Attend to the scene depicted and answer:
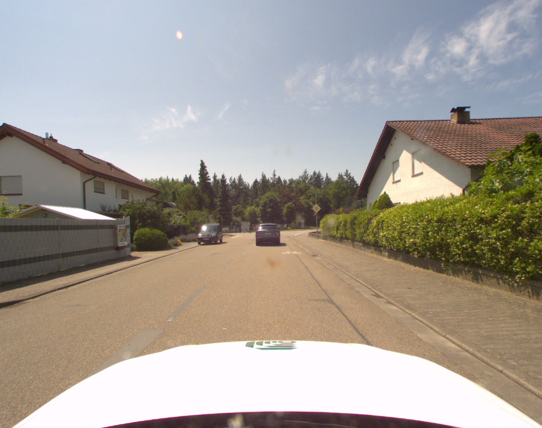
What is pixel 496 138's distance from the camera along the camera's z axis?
15.9 m

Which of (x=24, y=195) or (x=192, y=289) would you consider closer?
(x=192, y=289)

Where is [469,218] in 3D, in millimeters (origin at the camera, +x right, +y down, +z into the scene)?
(4306, 99, 6801)

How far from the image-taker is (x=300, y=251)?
57.0 feet

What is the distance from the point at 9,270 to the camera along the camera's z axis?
8.81 m

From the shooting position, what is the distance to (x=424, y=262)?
368 inches

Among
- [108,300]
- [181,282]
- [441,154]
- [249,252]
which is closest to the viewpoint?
[108,300]

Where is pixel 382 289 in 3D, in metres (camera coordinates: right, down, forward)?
(2.51, 1.69, 7.03)

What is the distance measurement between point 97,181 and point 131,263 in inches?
495

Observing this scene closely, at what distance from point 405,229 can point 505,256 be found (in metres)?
3.04

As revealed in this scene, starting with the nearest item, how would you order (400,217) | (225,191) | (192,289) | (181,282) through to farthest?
(192,289) → (181,282) → (400,217) → (225,191)

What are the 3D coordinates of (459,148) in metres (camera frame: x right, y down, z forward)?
(8.49, -2.92, 14.22)

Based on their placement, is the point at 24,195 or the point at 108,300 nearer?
the point at 108,300

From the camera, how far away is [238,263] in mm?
12103

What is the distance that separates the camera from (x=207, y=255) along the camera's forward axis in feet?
53.6

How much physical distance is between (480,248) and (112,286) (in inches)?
352

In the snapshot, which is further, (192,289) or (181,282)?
(181,282)

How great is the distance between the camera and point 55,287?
8.24 m

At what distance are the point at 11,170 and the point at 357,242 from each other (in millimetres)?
22542

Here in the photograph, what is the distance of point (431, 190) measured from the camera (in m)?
16.4

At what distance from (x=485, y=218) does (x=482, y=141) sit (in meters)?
11.3

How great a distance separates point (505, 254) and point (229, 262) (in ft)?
29.8

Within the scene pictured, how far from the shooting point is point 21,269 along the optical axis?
929 cm
